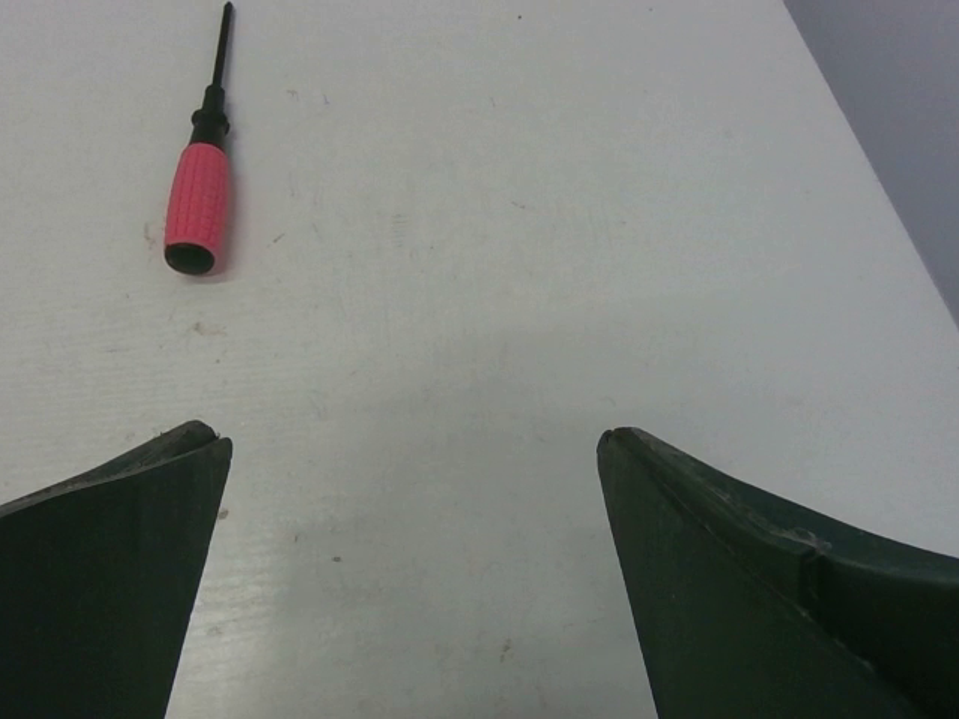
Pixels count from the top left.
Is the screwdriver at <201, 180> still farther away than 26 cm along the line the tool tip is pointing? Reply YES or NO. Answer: NO
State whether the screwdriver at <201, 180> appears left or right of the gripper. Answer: left
